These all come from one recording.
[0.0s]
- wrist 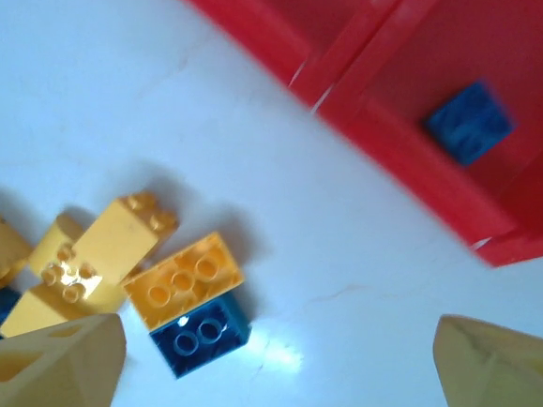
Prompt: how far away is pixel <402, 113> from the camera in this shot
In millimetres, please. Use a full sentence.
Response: The z-distance from the camera to pixel <402, 113> is 201 mm.

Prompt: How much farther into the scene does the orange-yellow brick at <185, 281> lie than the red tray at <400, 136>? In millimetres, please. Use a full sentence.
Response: The orange-yellow brick at <185, 281> is farther from the camera than the red tray at <400, 136> by 46 mm.

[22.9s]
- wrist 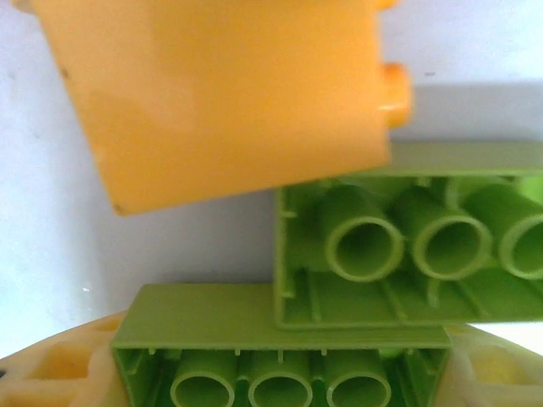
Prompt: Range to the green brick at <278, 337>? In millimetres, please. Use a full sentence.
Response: The camera is separated from the green brick at <278, 337> by 70 mm.

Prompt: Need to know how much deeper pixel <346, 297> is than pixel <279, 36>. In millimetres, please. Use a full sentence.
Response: In this image, pixel <346, 297> is behind pixel <279, 36> by roughly 33 mm.

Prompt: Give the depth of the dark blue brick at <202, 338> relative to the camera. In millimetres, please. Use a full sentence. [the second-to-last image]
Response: From the look of it, the dark blue brick at <202, 338> is 209 mm from the camera.

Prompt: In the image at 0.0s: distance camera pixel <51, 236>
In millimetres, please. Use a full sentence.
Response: The photo places pixel <51, 236> at a depth of 213 mm.

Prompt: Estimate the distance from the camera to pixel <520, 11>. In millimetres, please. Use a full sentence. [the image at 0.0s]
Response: Pixel <520, 11> has a depth from the camera of 190 mm.

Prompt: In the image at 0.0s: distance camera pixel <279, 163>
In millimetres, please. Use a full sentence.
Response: Pixel <279, 163> appears at a camera distance of 214 mm.

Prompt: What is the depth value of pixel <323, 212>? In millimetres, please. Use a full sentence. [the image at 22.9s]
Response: Pixel <323, 212> sits 74 mm from the camera.

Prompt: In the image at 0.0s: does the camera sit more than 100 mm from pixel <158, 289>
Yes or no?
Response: yes

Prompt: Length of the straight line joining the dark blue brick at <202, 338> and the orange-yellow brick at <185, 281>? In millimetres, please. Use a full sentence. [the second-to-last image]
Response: Measured point to point, the dark blue brick at <202, 338> and the orange-yellow brick at <185, 281> are 33 mm apart.

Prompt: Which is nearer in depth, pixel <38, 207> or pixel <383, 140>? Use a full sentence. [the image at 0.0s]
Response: Of pixel <38, 207> and pixel <383, 140>, nearest the camera position is pixel <383, 140>.

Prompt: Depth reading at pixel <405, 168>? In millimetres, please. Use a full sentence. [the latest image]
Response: The estimated depth of pixel <405, 168> from the camera is 61 mm.

